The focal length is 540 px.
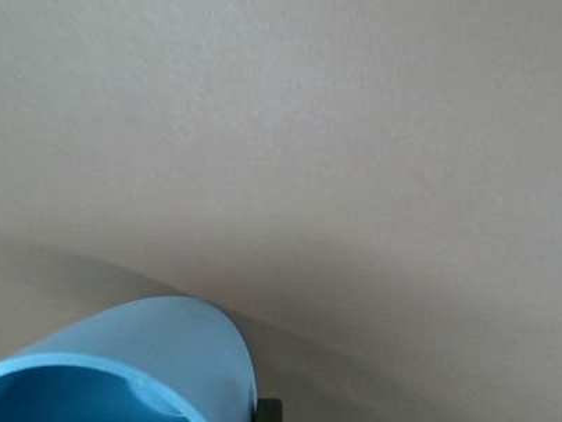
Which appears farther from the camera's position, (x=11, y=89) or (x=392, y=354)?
(x=392, y=354)

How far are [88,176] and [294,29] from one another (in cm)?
9.4

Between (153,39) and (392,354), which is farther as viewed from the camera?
(392,354)

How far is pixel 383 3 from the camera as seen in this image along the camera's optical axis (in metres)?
0.200

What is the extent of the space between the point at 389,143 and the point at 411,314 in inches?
2.74

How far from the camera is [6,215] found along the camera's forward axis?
0.203 metres

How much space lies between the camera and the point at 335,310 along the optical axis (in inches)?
8.47

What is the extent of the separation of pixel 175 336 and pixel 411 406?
11.9 centimetres

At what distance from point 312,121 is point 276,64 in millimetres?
25

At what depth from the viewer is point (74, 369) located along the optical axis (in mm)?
183

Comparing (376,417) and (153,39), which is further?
(376,417)

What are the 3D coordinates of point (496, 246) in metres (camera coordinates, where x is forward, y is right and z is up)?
(0.215, 0.086, -0.014)

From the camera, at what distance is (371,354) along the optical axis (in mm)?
219

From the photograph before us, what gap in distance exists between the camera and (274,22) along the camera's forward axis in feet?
0.651

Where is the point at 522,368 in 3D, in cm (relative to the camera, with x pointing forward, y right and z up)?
(22.3, 10.2, -6.6)

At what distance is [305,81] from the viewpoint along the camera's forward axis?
0.202 metres

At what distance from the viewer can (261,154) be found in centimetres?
20.5

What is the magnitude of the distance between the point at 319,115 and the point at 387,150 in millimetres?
29

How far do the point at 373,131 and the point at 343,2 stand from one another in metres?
0.048

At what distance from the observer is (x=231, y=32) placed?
0.650 ft

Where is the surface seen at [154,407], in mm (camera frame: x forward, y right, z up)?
(204, -49, -76)
